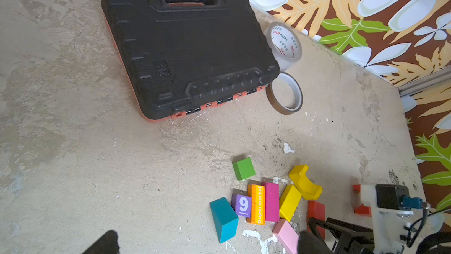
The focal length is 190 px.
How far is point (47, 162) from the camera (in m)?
0.23
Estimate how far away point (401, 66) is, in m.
0.63
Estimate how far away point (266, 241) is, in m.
0.32
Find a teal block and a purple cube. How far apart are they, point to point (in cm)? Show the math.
Teal block: at (224, 215), depth ≈ 28.0 cm
Purple cube: at (241, 201), depth ≈ 30.2 cm
Difference across the image ≈ 3.1 cm
Depth difference = 30.2 − 28.0 = 2.2 cm
Distance = √(difference across the image² + depth difference²) = √(3.1² + 2.2²) = 3.8 cm
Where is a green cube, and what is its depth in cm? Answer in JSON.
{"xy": [243, 167], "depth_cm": 32.0}
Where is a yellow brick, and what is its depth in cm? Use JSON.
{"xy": [256, 191], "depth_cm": 31.9}
